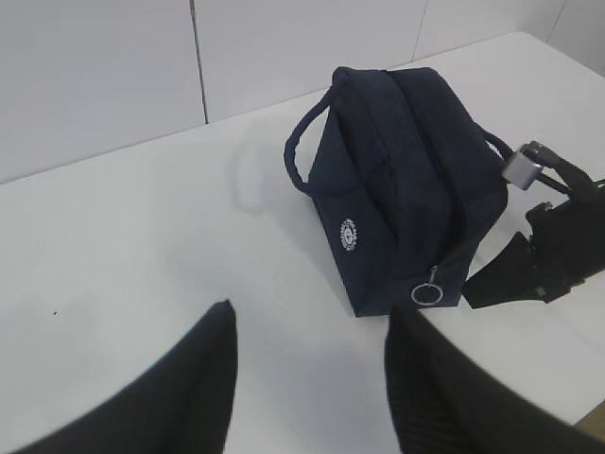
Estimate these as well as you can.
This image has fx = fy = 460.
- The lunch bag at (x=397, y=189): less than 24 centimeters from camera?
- nope
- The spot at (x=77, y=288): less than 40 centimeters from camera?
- nope
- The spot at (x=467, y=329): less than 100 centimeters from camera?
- yep
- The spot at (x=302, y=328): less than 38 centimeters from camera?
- nope
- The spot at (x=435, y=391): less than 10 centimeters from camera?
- yep
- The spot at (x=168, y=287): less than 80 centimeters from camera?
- yep
